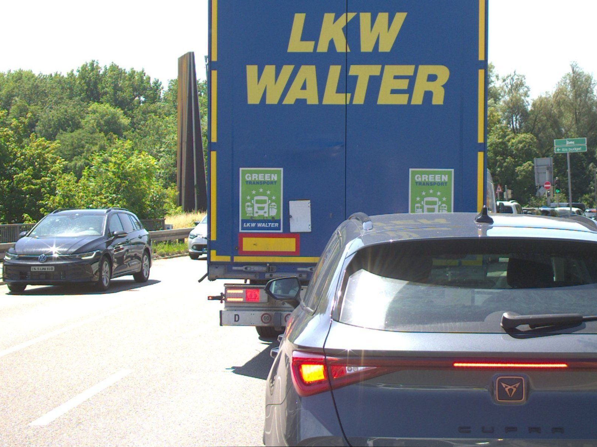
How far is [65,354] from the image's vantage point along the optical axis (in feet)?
42.6

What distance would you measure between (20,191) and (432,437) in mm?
44066

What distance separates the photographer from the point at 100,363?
12.3 metres

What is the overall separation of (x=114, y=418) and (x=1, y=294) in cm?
1352

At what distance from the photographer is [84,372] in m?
11.6

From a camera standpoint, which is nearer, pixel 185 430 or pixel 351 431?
pixel 351 431

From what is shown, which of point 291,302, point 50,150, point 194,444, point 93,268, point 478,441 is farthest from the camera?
point 50,150

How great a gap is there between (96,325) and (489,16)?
7113 millimetres

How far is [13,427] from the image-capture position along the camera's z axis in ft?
28.3

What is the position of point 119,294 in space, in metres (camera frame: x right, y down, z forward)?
(-3.07, 1.20, 21.86)

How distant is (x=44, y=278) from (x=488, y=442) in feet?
62.2

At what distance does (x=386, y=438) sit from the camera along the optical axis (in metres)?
4.19

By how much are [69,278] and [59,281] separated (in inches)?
11.2

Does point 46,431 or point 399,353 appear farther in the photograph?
point 46,431

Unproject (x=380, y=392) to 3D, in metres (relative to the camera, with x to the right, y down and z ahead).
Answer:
(0.28, 0.57, 4.30)

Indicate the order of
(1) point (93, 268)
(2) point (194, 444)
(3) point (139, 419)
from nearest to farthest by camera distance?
(2) point (194, 444)
(3) point (139, 419)
(1) point (93, 268)

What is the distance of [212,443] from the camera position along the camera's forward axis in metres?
8.12

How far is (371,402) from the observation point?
431 centimetres

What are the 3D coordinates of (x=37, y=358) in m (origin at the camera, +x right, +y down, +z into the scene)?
(-2.57, 1.33, 12.64)

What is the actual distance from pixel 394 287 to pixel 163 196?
41.5 meters

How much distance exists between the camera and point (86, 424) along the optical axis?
878 centimetres

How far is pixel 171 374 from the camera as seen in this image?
11.4 meters

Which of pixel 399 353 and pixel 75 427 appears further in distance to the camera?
pixel 75 427
